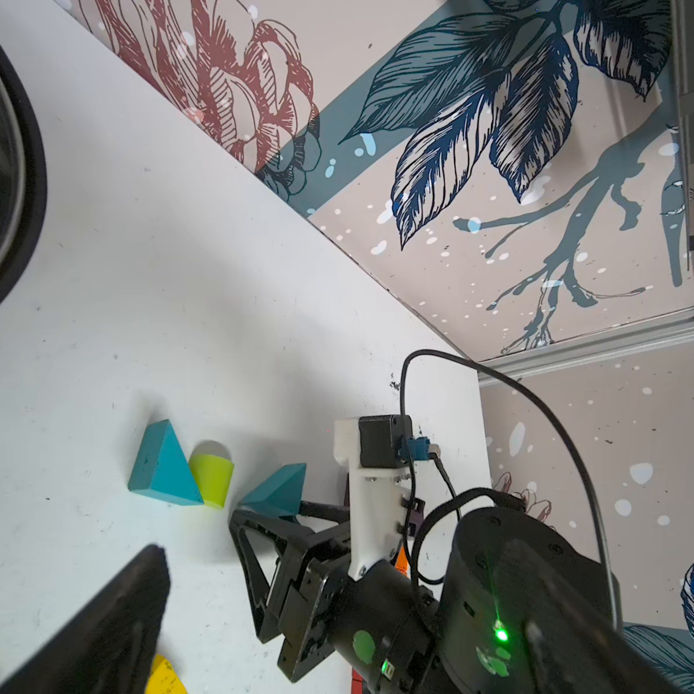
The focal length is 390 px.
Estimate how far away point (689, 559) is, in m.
0.57
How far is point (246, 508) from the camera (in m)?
0.30
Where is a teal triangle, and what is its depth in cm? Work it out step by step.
Position in the image: (162, 478)
Edge pixels: (128, 483), (186, 459)
Apparent size = √((186 - 128)² + (483 - 459)²) = 63 px
Actual size ≈ 3.8 cm
Distance from the camera = focal length × actual size / apparent size = 390 × 3.8 / 63 = 23.5 cm
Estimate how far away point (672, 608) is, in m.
0.56
